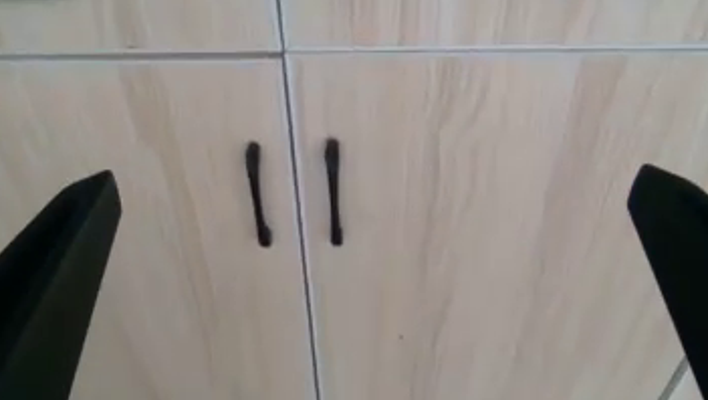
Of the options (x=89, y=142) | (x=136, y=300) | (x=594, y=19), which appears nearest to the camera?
(x=594, y=19)

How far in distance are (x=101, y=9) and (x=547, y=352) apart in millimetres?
591

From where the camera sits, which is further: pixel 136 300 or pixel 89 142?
pixel 136 300

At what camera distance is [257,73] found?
1.713ft

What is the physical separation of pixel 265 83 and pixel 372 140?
0.101 meters

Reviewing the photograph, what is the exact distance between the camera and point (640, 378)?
2.636 ft

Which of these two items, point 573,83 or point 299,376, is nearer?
point 573,83

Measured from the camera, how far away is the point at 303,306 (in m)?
0.734

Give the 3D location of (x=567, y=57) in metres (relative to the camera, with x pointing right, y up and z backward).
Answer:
(0.158, 0.105, -0.490)

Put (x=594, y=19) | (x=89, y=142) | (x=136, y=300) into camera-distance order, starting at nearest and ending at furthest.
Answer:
(x=594, y=19) → (x=89, y=142) → (x=136, y=300)

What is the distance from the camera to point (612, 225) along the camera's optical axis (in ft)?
1.991

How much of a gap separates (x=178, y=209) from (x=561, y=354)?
467 mm

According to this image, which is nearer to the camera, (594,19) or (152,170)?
(594,19)

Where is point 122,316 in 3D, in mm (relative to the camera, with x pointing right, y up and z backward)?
(-278, -140, -766)

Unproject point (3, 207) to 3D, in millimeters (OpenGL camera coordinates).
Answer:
(-357, -8, -647)

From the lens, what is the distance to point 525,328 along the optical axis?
0.726 m

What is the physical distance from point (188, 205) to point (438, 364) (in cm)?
36.3

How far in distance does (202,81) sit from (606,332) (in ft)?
1.678

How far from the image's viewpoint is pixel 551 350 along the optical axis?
2.479 ft

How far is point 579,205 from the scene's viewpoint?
59.0 centimetres

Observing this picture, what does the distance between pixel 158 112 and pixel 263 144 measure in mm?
94

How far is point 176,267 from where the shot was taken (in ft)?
2.285

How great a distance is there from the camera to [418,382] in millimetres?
825
